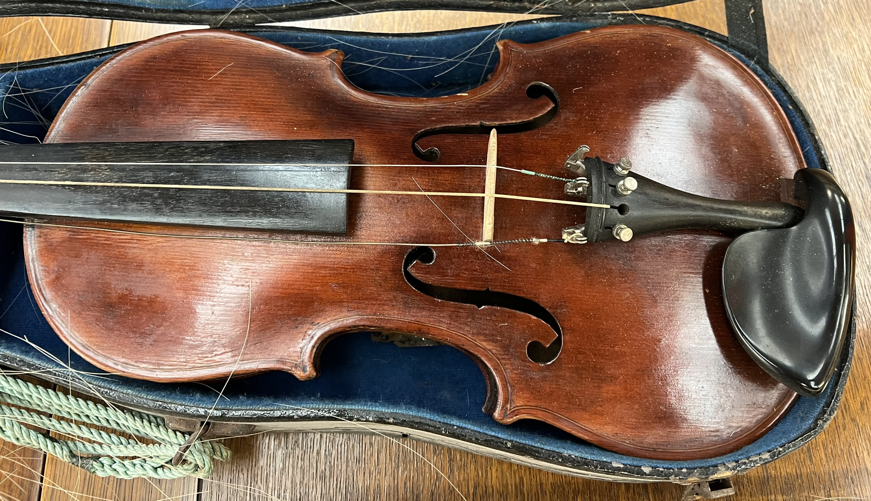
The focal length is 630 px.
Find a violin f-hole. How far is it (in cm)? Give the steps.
Pixel: (484, 301)
Endpoints: (404, 261), (561, 342)
Span in pixels = √((561 − 404)² + (342 − 261)²) = 177 px
Real span ≈ 8.1 cm
Depth = focal length × real span ÷ span in pixels = 630 × 8.1 ÷ 177 = 28.8 cm
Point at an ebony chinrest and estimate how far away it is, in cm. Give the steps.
Pixel: (796, 287)
Endpoints: (781, 381), (815, 170)
Span in pixels = √((815 − 781)² + (381 − 170)²) = 214 px
Real span ≈ 9.2 cm
Depth = focal length × real span ÷ span in pixels = 630 × 9.2 ÷ 214 = 27.1 cm
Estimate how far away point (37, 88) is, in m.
0.357
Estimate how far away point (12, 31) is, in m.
0.396
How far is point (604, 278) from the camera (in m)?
0.283
